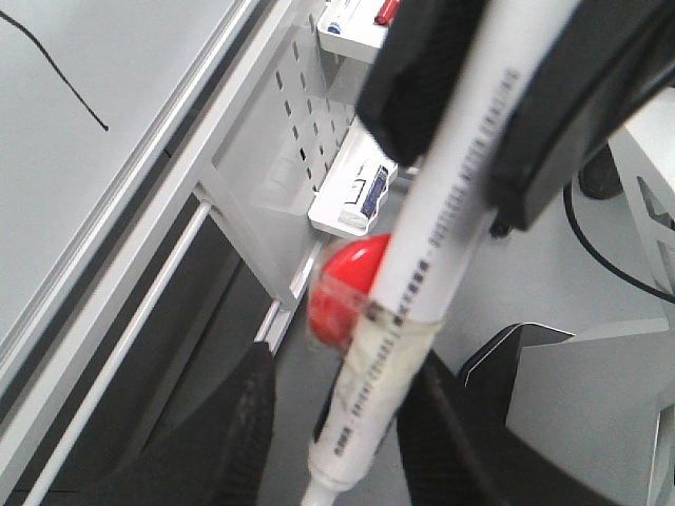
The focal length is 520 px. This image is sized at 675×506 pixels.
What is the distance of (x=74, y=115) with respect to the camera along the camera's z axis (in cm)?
28.6

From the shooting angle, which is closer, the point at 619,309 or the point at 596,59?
the point at 596,59

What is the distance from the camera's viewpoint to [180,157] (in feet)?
1.29

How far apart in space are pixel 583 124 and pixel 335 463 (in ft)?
0.22

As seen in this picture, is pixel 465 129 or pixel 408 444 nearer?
pixel 465 129

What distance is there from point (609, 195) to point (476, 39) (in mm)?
1241

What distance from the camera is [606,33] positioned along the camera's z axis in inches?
2.53

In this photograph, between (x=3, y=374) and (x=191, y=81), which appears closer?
(x=3, y=374)

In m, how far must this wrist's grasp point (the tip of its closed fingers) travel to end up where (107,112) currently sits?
0.26

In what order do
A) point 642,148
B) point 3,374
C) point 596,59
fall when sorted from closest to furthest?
1. point 596,59
2. point 3,374
3. point 642,148

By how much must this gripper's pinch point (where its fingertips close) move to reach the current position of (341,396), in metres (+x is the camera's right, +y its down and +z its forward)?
(0.001, -0.005, -0.029)

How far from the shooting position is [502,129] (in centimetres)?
7.1

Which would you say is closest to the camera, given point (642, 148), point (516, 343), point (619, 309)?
point (642, 148)

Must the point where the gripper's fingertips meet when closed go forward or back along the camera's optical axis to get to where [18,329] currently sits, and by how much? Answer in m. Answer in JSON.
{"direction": "forward", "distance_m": 0.182}

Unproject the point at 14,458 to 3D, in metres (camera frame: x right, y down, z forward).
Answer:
(-0.198, 0.138, 0.320)

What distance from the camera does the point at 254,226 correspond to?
21.48 inches

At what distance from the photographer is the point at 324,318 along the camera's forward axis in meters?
0.10

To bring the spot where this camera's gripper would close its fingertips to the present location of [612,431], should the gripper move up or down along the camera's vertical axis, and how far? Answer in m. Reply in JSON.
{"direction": "down", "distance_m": 0.188}

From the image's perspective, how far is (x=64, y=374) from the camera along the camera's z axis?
1.107 ft

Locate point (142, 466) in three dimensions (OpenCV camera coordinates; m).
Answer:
(-0.025, 0.031, 0.068)

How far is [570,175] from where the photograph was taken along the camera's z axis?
2.90 inches

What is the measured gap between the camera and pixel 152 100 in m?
0.34

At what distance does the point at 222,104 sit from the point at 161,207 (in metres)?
0.10

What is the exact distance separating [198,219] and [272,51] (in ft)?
0.53

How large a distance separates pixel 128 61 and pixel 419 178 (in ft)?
0.94

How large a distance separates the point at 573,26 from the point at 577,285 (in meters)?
1.15

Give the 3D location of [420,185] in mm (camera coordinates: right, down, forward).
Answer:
(12, -7, 78)
